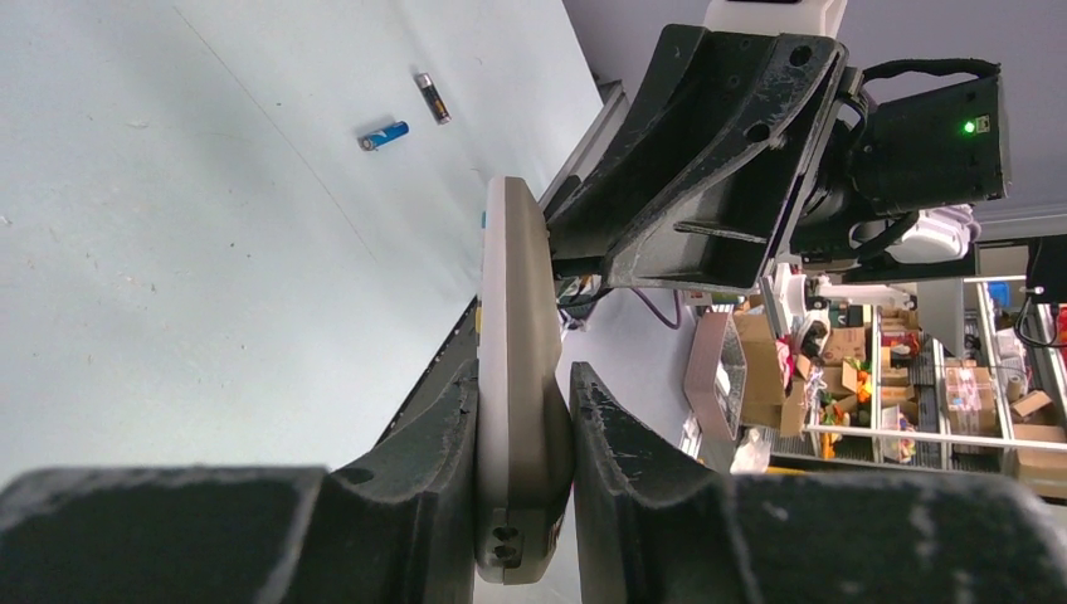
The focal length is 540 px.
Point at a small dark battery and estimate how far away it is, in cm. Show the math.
Location: (424, 81)
Endpoints: (420, 73), (445, 122)
Span in the image = √((445 − 420)² + (122 − 73)²) = 55 px
True span ≈ 4.3 cm
Distance from the camera = focal length × true span / span in the image = 540 × 4.3 / 55 = 42.2 cm
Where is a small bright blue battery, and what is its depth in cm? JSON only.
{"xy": [390, 132], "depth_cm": 41.2}
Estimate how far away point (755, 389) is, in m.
3.361
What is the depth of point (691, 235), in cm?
21.5
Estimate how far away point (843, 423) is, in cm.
391.5
